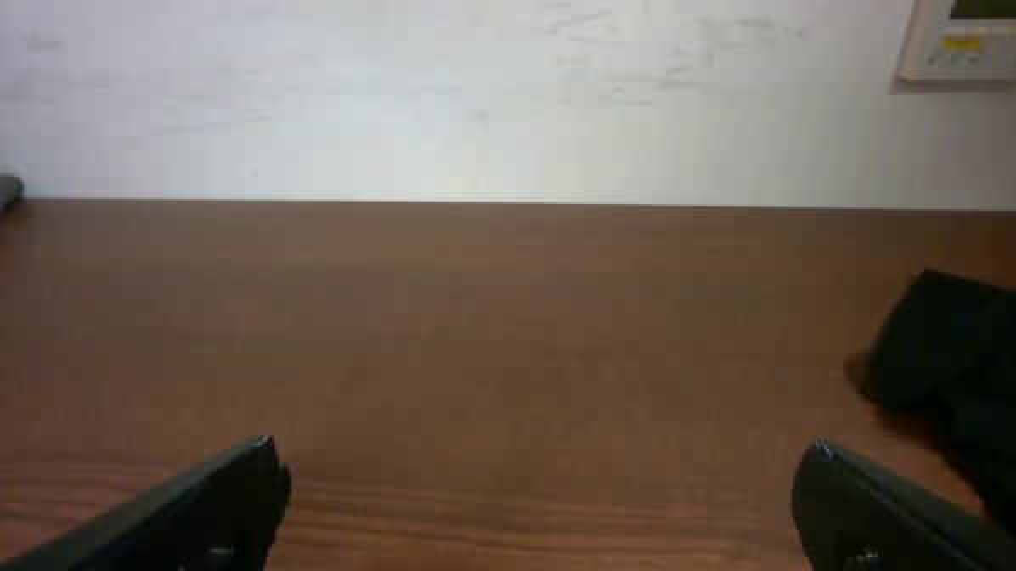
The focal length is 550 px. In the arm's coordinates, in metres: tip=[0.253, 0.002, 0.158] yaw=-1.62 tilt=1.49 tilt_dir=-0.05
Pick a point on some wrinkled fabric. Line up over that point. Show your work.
Wrinkled fabric: pixel (979, 352)
Going straight down, the gripper lands: below the picture
Error right in the picture ~ 0.263 m
Error up in the picture ~ 0.199 m
Picture right, in the arm's axes = (cos(yaw), sin(yaw)) = (cos(-1.62), sin(-1.62)) = (-0.049, -0.999)
Picture up, in the arm's axes = (-sin(yaw), cos(yaw)) = (0.999, -0.049)
Move = error right * picture right + error up * picture up = 0.263 * (-0.049, -0.999) + 0.199 * (0.999, -0.049) = (0.186, -0.272) m
New position = tip + move = (0.253, 0.002) + (0.186, -0.272) = (0.439, -0.270) m
Distance to move = sqrt(0.186**2 + (-0.272)**2) = 0.330 m
Lined up before the move (within 0.02 m)? 0.330 >= 0.02, so no
